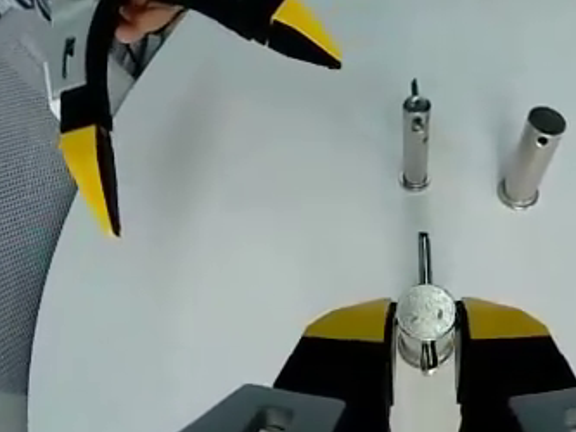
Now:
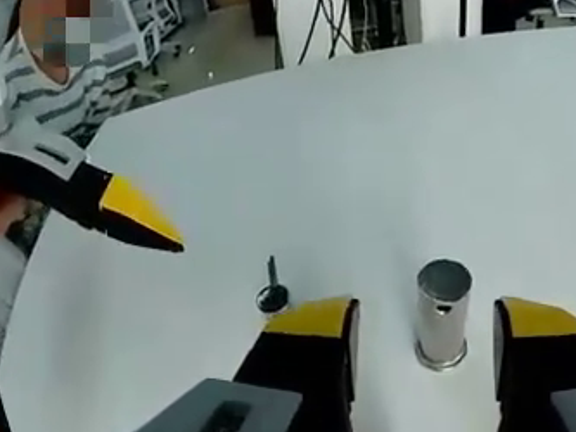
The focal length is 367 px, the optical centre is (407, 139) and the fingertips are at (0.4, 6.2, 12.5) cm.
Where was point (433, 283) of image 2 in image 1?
[537, 119]
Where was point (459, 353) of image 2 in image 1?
[531, 198]
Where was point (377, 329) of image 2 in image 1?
[467, 164]
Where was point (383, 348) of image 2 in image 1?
[468, 180]
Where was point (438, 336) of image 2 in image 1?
[524, 174]
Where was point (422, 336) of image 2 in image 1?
[509, 173]
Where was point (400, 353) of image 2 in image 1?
[483, 187]
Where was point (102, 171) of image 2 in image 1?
out of view
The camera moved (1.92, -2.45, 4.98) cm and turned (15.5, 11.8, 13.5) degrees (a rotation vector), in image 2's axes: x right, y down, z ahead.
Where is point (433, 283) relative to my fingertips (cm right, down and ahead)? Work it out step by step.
In image 1: (537, 119)
Lens distortion: too large to triangulate
Depth: about 12.1 cm
Right of the camera: about 0.9 cm
Down from the camera: about 5.1 cm
From the fingertips = (right, down, depth) - fingertips = (0.9, 5.1, 12.1) - (0.4, 6.2, 12.5) = (0.5, -1.1, -0.4) cm
If I closed now, would that point be between the fingertips? maybe
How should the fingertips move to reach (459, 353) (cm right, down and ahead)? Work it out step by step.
In image 1: (531, 198)
Lens distortion: too large to triangulate
Depth: about 14.8 cm
Right of the camera: about 2.4 cm
Down from the camera: about 10.0 cm
From the fingertips = (right, down, depth) - fingertips = (2.4, 10.0, 14.8) - (0.4, 6.2, 12.5) = (2.0, 3.8, 2.3) cm
If I closed now, would that point be between the fingertips? no
